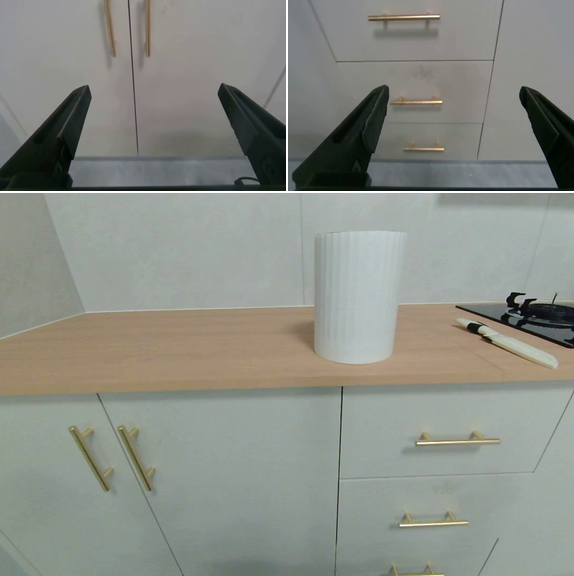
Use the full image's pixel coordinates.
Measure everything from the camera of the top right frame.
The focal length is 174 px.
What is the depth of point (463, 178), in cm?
68.9
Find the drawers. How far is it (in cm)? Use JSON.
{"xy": [414, 40], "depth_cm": 39.8}
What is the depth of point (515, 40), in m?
0.40
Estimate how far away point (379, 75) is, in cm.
46.0
